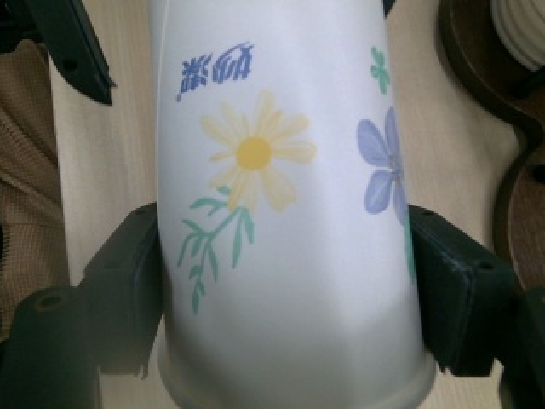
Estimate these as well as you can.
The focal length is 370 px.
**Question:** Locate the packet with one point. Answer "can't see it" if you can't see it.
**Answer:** can't see it

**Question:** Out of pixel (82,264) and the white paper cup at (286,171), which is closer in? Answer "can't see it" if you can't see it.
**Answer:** The white paper cup at (286,171).

